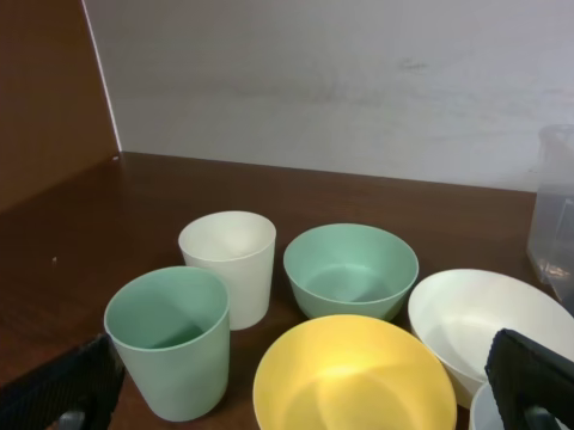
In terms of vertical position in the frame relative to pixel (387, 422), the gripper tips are further up.
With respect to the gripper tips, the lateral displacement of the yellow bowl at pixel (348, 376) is 3.0 centimetres to the right.
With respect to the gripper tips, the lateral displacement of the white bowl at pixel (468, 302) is 14.1 centimetres to the right.
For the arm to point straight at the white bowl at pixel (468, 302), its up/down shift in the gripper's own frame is 14.7 centimetres down.
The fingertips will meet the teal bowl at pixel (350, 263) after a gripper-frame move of 4.4 centimetres to the right, 15.3 centimetres down and 27.5 centimetres forward.
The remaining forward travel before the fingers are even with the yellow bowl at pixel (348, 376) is 13.5 centimetres.
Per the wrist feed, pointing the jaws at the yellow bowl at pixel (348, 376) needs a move down.
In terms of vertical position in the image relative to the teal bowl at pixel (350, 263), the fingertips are further down.
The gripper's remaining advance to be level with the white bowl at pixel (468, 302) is 20.3 centimetres.
